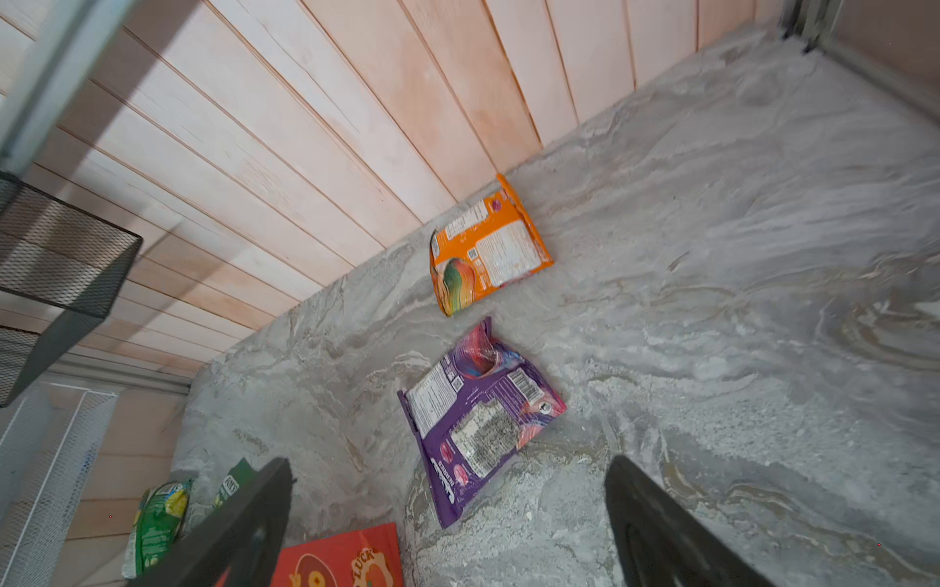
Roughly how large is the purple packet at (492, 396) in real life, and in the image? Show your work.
Real size ≈ 14.6 cm
Edge pixels: (422, 460), (530, 363)
Size in pixels = √((530 - 422)² + (460 - 363)²) = 145 px
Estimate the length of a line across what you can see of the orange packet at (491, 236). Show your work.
Real size ≈ 14.1 cm
Edge pixels: (430, 267), (529, 218)
Size in pixels = √((529 - 430)² + (267 - 218)²) = 110 px
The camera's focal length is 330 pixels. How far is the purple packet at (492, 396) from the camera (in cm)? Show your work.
Depth = focal length · real size / size in pixels = 330 · 14.6 / 145 = 33.2 cm
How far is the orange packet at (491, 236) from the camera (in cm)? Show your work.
Depth = focal length · real size / size in pixels = 330 · 14.1 / 110 = 42.3 cm
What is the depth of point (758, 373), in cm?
24.6
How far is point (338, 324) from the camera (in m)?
0.540
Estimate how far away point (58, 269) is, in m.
0.487
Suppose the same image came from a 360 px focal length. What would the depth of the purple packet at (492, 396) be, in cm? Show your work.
Depth = focal length · real size / size in pixels = 360 · 14.6 / 145 = 36.2 cm
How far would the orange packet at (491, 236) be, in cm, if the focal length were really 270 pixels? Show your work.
Depth = focal length · real size / size in pixels = 270 · 14.1 / 110 = 34.6 cm
